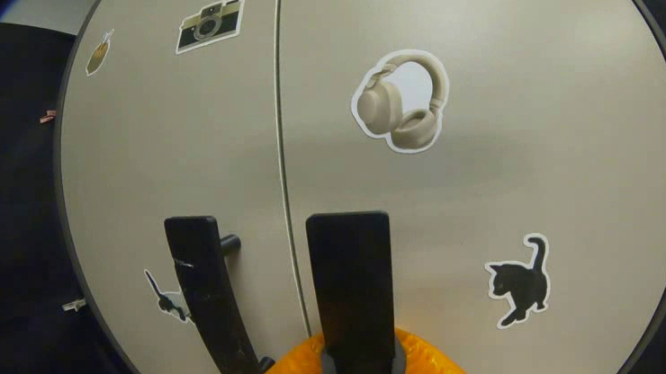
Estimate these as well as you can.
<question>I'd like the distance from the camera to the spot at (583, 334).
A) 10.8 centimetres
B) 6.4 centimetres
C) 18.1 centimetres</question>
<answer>A)</answer>
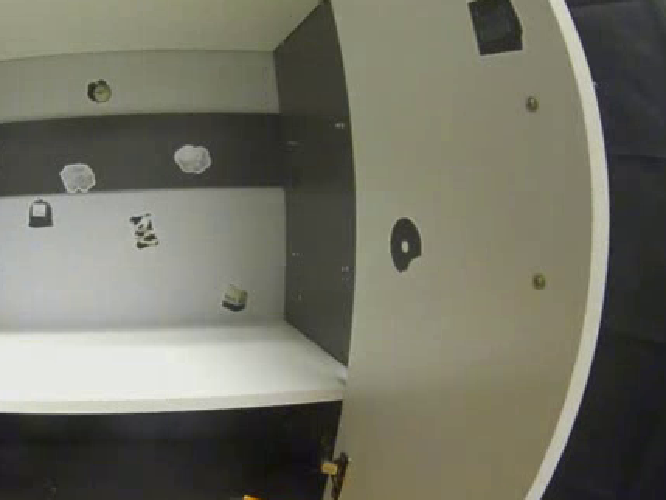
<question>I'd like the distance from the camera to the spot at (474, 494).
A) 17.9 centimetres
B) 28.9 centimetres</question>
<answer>B)</answer>
